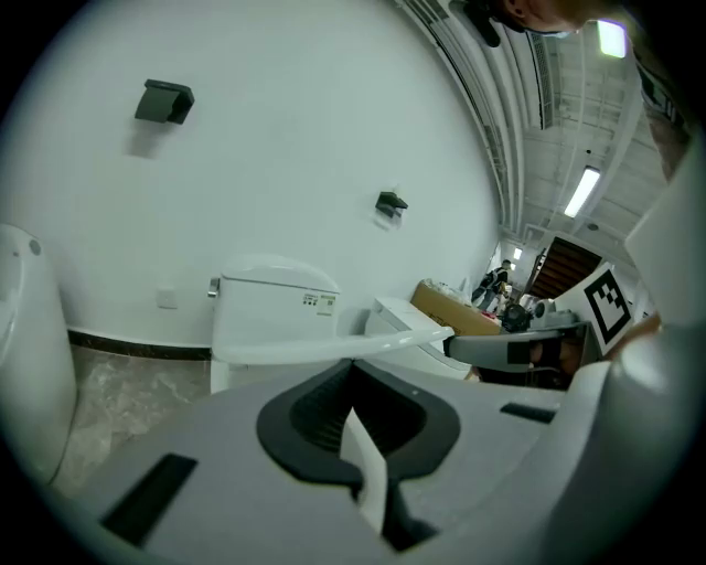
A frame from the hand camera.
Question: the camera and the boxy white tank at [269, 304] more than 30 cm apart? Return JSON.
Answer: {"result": true}

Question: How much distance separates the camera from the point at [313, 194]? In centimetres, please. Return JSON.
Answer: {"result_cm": 70.2}

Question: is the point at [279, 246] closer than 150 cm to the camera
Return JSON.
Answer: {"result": true}

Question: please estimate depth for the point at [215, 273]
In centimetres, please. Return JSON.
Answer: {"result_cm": 58.3}

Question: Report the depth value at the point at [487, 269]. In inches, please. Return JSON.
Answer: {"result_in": 147.4}

